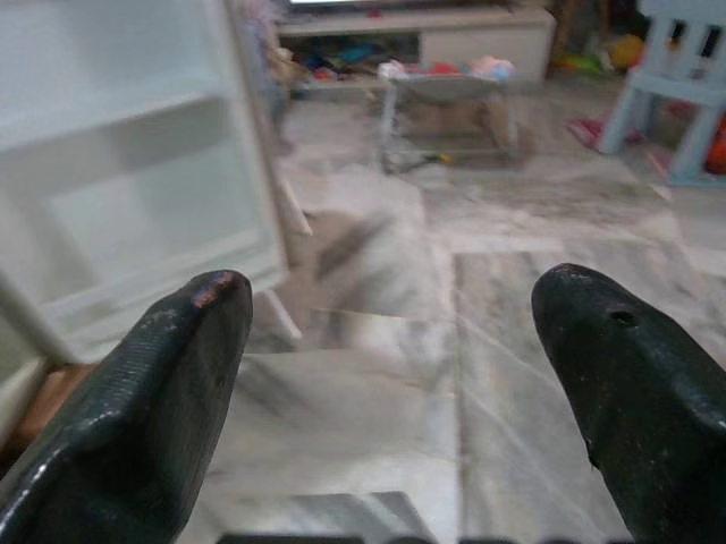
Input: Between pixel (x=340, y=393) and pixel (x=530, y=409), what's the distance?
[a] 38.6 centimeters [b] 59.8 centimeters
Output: a
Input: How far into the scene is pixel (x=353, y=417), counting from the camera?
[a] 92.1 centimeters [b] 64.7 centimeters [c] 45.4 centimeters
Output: a
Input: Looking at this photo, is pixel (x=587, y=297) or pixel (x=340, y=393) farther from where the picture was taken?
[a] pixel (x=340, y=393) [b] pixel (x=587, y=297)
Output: a
